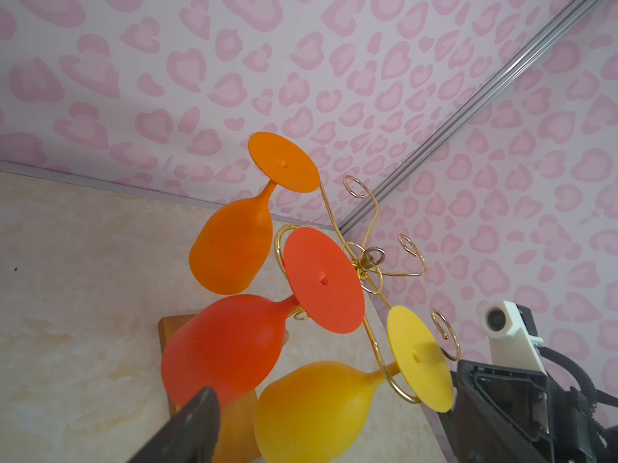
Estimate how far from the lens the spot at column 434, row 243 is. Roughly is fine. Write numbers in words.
Eighty-three centimetres
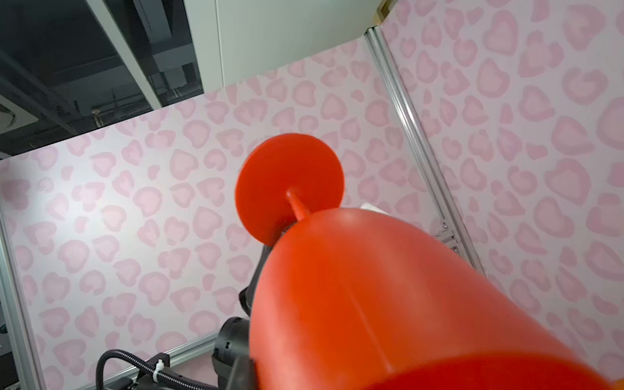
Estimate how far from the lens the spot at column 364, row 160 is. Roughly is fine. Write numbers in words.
Ninety-two centimetres
